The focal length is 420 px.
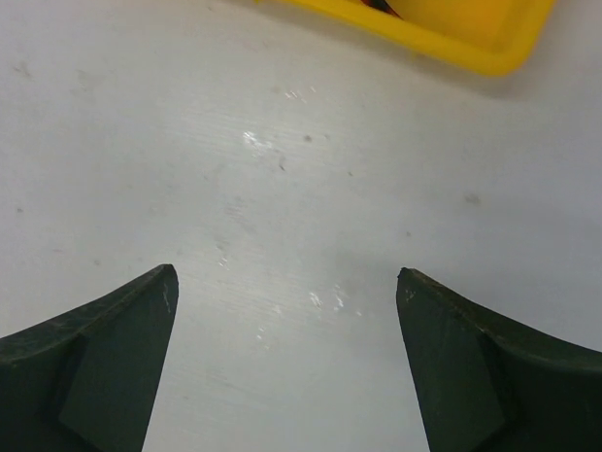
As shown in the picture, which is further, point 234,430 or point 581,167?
point 234,430

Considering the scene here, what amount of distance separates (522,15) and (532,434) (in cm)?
27.6

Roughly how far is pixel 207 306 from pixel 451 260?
7.98 inches

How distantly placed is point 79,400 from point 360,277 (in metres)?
0.269

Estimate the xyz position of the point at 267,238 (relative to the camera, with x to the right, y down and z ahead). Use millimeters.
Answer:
(-27, 10, 345)

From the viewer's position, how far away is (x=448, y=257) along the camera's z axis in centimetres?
32.0

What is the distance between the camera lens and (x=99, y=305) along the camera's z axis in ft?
0.339

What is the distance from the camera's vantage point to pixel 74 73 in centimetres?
36.3

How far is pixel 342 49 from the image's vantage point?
31.9 cm

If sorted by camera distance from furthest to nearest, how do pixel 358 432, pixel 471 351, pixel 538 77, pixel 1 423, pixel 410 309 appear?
pixel 358 432 > pixel 538 77 > pixel 410 309 > pixel 471 351 > pixel 1 423

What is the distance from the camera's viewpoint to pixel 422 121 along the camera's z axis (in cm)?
31.3

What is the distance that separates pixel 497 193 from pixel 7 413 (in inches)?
12.38

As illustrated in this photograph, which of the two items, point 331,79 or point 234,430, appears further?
point 234,430

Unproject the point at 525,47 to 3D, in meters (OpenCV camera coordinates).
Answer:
(0.133, -0.106, 0.249)

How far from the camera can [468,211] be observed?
31.4cm

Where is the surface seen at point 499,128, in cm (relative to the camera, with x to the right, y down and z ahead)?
(14.3, -7.0, 30.4)

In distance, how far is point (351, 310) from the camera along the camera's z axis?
0.338m

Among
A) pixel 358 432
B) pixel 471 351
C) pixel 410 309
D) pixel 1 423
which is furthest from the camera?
pixel 358 432

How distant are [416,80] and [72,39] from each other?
294mm

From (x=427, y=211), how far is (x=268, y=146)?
134mm

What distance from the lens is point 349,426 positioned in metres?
0.348

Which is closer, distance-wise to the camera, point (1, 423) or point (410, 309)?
point (1, 423)

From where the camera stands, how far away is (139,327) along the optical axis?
0.112 meters
